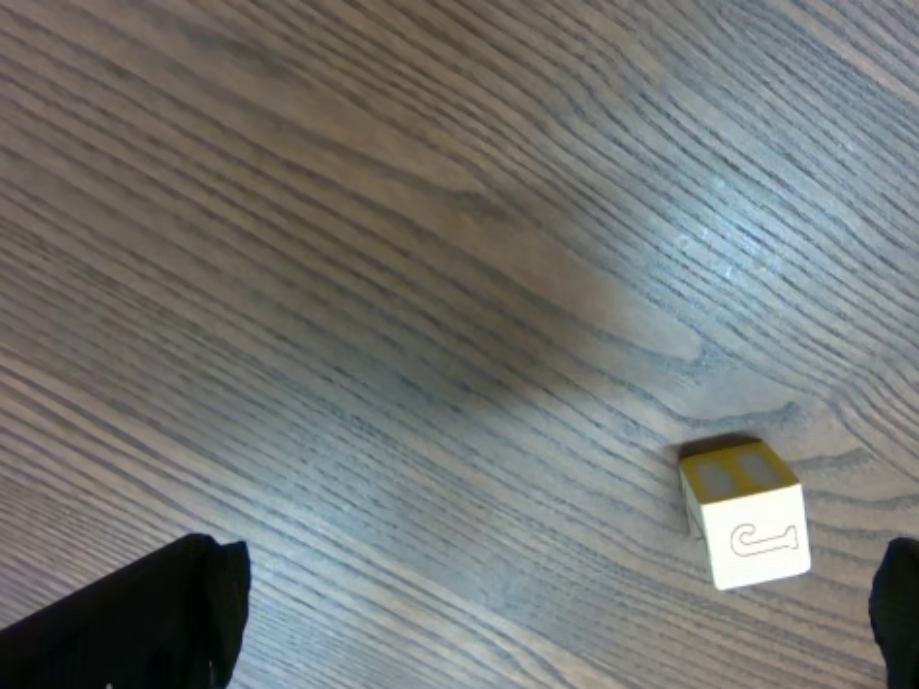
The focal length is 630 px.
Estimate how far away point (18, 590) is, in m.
0.219
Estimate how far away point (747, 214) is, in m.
0.187
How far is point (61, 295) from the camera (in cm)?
19.0
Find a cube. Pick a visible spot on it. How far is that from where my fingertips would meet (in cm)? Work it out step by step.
Where the fingertips would meet: at (531, 573), depth ≈ 9.5 cm
Cube: at (739, 484), depth ≈ 18.7 cm
Forward = object depth - fingertip depth = 18.7 - 9.5 = 9.2 cm
Right of the fingertips ≈ 6.1 cm
Down from the fingertips ≈ 0.6 cm
Distance = sqrt(forward^2 + right^2 + down^2) = sqrt(9.2^2 + 6.1^2 + 0.6^2) = 11.1 cm
